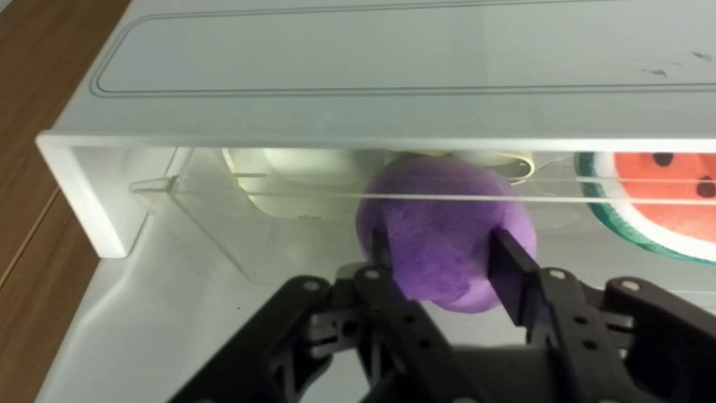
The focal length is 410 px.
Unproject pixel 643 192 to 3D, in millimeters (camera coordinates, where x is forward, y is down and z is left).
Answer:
(174, -4, -120)

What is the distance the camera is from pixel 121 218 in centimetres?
19.0

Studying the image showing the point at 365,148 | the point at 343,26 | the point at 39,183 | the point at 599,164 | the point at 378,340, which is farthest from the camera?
the point at 39,183

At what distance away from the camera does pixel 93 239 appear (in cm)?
19.3

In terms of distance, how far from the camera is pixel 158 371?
231mm

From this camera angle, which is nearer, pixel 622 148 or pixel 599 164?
pixel 622 148

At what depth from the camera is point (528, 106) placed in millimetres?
127

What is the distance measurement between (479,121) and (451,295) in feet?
0.243

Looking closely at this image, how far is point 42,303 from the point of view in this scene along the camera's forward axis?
1.471ft

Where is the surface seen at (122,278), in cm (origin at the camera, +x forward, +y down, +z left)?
(20.5, 3.8, 11.9)

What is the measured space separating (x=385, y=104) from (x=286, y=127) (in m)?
0.033

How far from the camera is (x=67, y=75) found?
0.686 m

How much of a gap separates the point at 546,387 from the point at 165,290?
8.28 inches

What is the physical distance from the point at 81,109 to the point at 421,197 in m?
0.130

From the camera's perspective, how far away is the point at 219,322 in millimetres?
267

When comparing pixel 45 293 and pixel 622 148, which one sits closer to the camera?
pixel 622 148

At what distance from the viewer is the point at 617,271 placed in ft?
0.822
